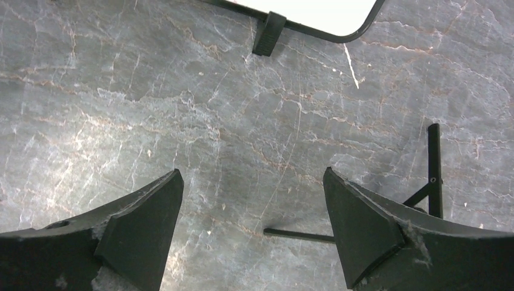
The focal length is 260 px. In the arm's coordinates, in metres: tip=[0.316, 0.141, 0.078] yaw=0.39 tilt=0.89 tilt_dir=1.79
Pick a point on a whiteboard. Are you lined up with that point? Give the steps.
Whiteboard: pixel (334, 16)
Spot straight below the gripper: (236, 165)
Error right in the picture ≈ 0.068 m
Error up in the picture ≈ 0.112 m
Picture right, in the arm's axes = (cos(yaw), sin(yaw)) = (cos(0.39), sin(0.39)) = (0.925, 0.380)
Picture up, in the arm's axes = (-sin(yaw), cos(yaw)) = (-0.380, 0.925)
Move = error right * picture right + error up * picture up = 0.068 * (0.925, 0.380) + 0.112 * (-0.380, 0.925) = (0.020, 0.129) m
Target = tip + move = (0.316, 0.141) + (0.020, 0.129) = (0.336, 0.270) m
Length of the move = sqrt(0.020^2 + 0.129^2) = 0.131 m
Lined up (within 0.02 m)? 0.131 >= 0.02, so no
